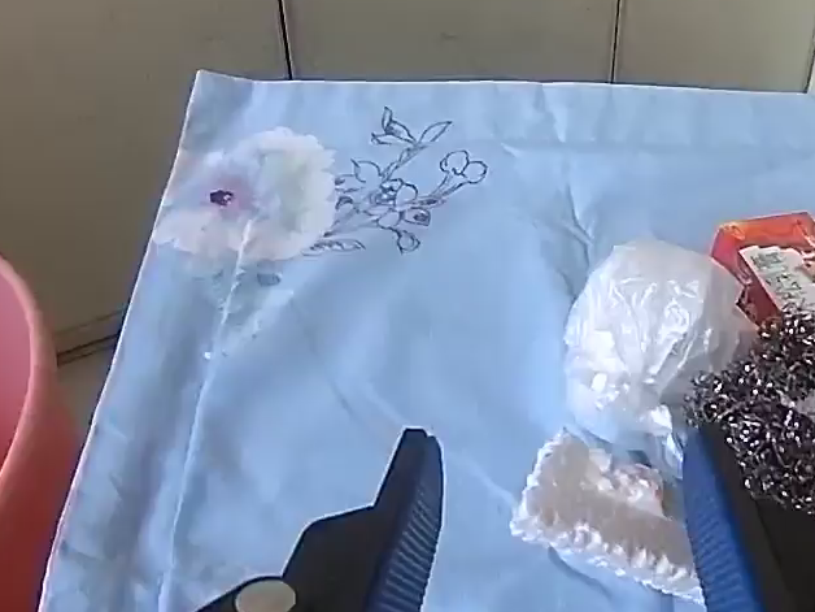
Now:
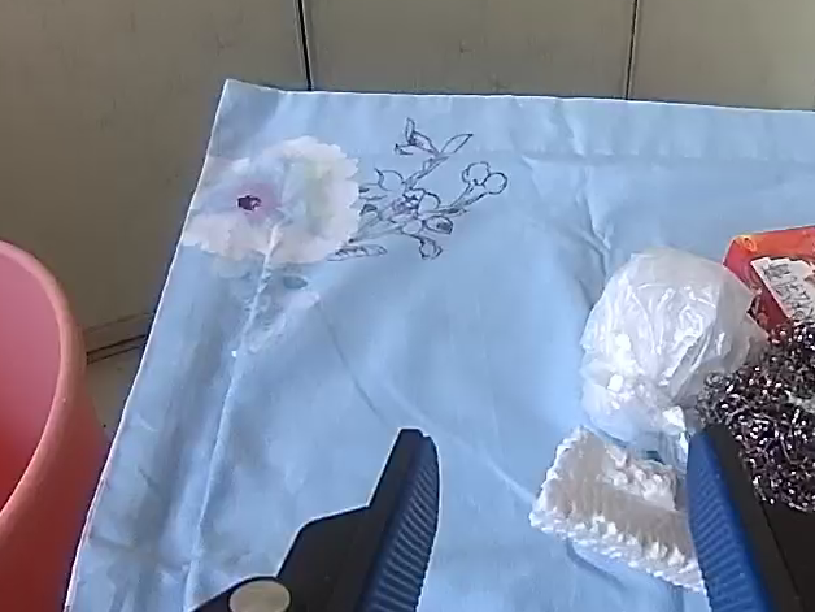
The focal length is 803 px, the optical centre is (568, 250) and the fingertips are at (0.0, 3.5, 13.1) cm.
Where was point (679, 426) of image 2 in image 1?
[666, 427]
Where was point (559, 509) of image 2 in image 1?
[540, 518]
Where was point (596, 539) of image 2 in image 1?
[580, 549]
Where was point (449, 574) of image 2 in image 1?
[431, 585]
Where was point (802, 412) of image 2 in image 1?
[795, 414]
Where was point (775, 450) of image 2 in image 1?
[767, 452]
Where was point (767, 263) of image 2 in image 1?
[756, 251]
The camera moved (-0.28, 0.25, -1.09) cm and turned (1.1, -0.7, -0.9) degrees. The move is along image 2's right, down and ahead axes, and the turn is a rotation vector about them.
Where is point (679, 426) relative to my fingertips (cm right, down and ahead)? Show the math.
Same point in image 1: (666, 427)
Lens distortion: small
Without the rotation = (666, 427) rotated by (-1.1, 0.7, 0.9) degrees = (673, 445)
Shift in y = 445 − 426 = 19 px
Pixels from centre = 445 − 250 = 195 px
Depth = (focal length × move down − pixels from centre × move ahead) / shift = (803 × 0.25 − 195 × (-1.09)) / 19 = (200.75 − (-212.55)) / 19 = 413.3 / 19 = 21.8 cm
Right of the camera = (x − centre x) × depth / focal length = (679 − 568) × 21.8 / 803 = 3.0 cm
Down from the camera = (y − centre y) × depth / focal length = (426 − 250) × 21.8 / 803 = 4.8 cm
From the fingertips = (right, down, depth) − fingertips = (3.0, 4.8, 21.8) − (0.0, 3.5, 13.1) = (3.0, 1.3, 8.7) cm
Between the fingers? no
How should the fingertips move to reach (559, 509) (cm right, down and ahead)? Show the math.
Same point in image 1: (540, 518)
Lens distortion: small
Without the rotation = (540, 518) rotated by (-1.1, 0.7, 0.9) degrees = (545, 535)
Shift in y = 535 − 509 = 26 px
Pixels from centre = 535 − 250 = 285 px
Depth = (focal length × move down − pixels from centre × move ahead) / shift = (803 × 0.25 − 285 × (-1.09)) / 26 = (200.75 − (-310.65)) / 26 = 511.4 / 26 = 19.7 cm
Right of the camera ≈ -0.2 cm
Down from the camera ≈ 6.6 cm
From the fingertips = (right, down, depth) − fingertips = (-0.2, 6.6, 19.7) − (0.0, 3.5, 13.1) = (-0.2, 3.1, 6.6) cm
Between the fingers? no
